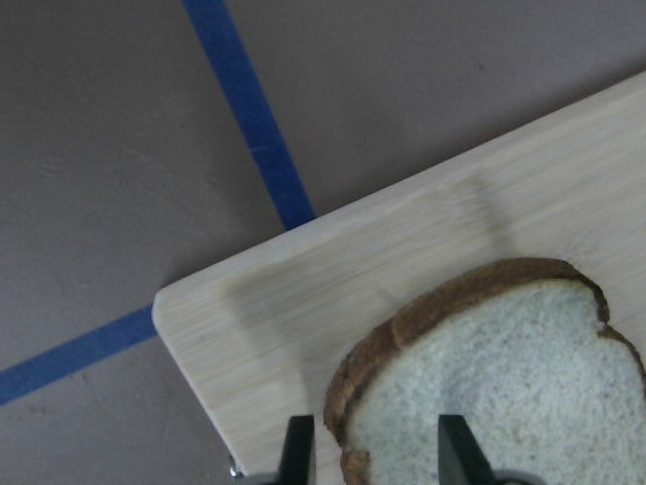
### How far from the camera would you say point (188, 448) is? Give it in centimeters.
17.8

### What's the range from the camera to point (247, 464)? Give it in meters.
0.167

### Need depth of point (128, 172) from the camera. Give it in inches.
5.8

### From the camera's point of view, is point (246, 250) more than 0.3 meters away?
no

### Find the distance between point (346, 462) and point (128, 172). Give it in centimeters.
10.9

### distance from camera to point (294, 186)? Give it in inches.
6.2

